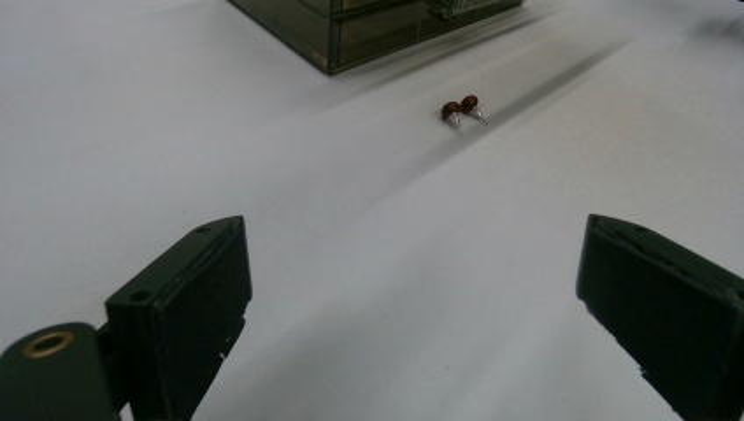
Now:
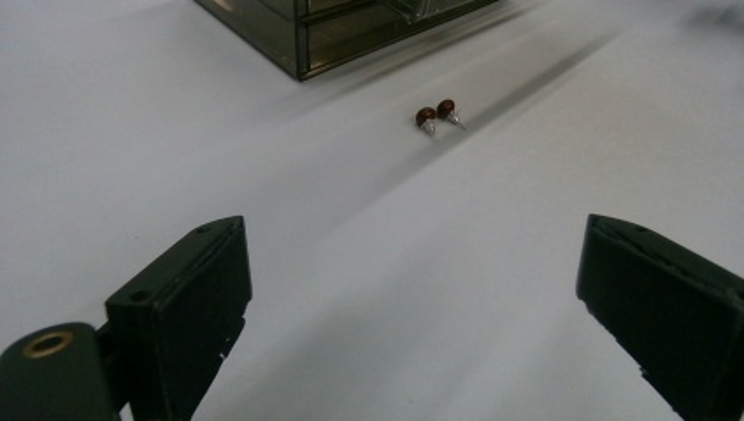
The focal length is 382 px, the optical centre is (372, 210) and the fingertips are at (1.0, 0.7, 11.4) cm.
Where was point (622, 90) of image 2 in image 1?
[635, 92]
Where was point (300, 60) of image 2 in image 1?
[332, 55]
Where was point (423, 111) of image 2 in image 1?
[448, 105]
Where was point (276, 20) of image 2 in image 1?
[310, 16]
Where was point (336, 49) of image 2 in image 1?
[364, 47]
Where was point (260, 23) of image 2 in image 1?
[293, 20]
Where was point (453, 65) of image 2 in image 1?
[474, 65]
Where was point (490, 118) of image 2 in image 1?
[511, 114]
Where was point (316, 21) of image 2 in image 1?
[349, 19]
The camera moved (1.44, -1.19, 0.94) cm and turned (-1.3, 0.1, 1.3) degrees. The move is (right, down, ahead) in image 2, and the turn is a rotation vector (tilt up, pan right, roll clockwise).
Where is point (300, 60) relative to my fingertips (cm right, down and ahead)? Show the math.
Same point in image 1: (332, 55)
Lens distortion: small
Corrected for the turn = (332, 55) rotated by (1.3, -0.1, -1.3) degrees = (327, 46)
Shift in x = 327 - 300 = 27 px
Pixels from centre = 327 - 372 = -45 px
Depth = (focal length * move right - pixels from centre * move ahead) / shift = (382 * 1.44 - (-45) * 0.94) / 27 = (550.08 - (-42.3)) / 27 = 592.38 / 27 = 21.9 cm
Right of the camera = (x - centre x) * depth / focal length = (300 - 372) * 21.9 / 382 = -4.1 cm
Down from the camera = (y - centre y) * depth / focal length = (60 - 210) * 21.9 / 382 = -8.6 cm
Offset = (right, down, depth) - fingertips = (-4.1, -8.6, 21.9) - (1.0, 0.7, 11.4) = (-5.1, -9.3, 10.5) cm
Between the fingers? no
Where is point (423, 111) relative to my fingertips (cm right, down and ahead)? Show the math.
Same point in image 1: (448, 105)
Lens distortion: small
Corrected for the turn = (448, 105) rotated by (1.3, -0.1, -1.3) degrees = (445, 94)
Shift in x = 445 - 423 = 22 px
Pixels from centre = 445 - 372 = 73 px
Depth = (focal length * move right - pixels from centre * move ahead) / shift = (382 * 1.44 - 73 * 0.94) / 22 = (550.08 - 68.62) / 22 = 481.46 / 22 = 21.9 cm
Right of the camera = (x - centre x) * depth / focal length = (423 - 372) * 21.9 / 382 = 2.9 cm
Down from the camera = (y - centre y) * depth / focal length = (111 - 210) * 21.9 / 382 = -5.7 cm
Offset = (right, down, depth) - fingertips = (2.9, -5.7, 21.9) - (1.0, 0.7, 11.4) = (1.9, -6.4, 10.5) cm
Between the fingers? no
